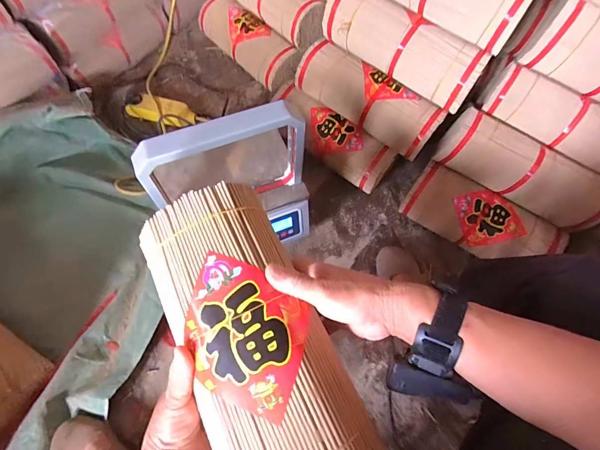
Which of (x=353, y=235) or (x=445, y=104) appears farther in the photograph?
(x=353, y=235)

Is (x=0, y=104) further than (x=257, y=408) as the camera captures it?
Yes

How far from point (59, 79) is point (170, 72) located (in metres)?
0.29

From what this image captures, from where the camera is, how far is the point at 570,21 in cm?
59.8

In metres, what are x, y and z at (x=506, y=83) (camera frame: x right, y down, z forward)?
(0.403, -0.276, 0.678)

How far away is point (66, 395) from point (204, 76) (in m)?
0.83

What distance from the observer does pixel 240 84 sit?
3.268 feet

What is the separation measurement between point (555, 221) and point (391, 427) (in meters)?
0.54

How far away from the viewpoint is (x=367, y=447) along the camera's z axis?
0.927ft

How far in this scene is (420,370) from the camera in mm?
313

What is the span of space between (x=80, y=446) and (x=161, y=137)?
0.54m

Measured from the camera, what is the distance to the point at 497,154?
68.8 centimetres

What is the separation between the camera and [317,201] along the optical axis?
84.9 centimetres

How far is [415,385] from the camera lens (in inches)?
12.40

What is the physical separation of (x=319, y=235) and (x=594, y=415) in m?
0.61

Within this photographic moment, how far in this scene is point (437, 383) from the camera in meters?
0.31

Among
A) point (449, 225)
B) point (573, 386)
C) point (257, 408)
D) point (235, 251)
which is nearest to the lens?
point (573, 386)

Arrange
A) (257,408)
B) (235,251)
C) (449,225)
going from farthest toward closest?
(449,225) > (235,251) > (257,408)

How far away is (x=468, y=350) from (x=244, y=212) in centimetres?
23.3

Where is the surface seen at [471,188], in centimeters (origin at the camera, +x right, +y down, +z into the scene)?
(37.1, -7.9, 74.8)

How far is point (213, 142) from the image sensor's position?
495 millimetres

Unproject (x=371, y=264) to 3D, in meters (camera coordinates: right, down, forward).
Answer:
(0.167, 0.092, 0.806)

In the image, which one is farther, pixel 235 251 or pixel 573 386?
pixel 235 251
